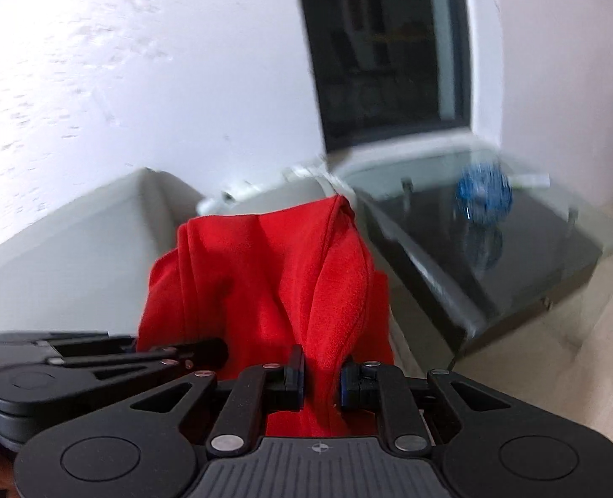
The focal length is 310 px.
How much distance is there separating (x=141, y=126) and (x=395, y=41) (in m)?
0.63

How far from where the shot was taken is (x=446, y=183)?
0.62 metres

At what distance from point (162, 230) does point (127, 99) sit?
0.891 feet

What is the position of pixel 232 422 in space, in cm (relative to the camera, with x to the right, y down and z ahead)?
(-1.7, 3.8, 6.0)

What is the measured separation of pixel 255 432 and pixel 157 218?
0.54m

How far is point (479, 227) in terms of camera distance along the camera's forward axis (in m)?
0.49

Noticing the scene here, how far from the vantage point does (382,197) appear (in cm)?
60.8

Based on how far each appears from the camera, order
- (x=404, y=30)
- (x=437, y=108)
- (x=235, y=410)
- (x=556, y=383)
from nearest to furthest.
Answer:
(x=235, y=410) < (x=556, y=383) < (x=404, y=30) < (x=437, y=108)

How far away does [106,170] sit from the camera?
0.53 m

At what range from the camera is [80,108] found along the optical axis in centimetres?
45.4

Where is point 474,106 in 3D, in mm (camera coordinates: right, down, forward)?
(502, -447, 787)

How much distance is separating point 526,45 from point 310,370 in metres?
1.14

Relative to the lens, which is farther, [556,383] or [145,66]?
[556,383]

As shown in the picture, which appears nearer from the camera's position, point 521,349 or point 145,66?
point 145,66

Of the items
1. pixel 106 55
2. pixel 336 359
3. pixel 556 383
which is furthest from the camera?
pixel 556 383

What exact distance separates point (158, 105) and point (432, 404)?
627 mm

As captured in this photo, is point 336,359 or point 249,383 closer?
point 249,383

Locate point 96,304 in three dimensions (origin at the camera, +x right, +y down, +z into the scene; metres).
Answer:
(-0.384, 0.092, 0.473)

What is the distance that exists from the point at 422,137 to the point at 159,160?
66.5 centimetres

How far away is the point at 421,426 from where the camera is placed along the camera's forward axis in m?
0.06

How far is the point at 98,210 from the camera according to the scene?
1.487 feet

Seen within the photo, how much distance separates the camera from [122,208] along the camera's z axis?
0.46 m

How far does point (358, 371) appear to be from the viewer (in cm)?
9.7
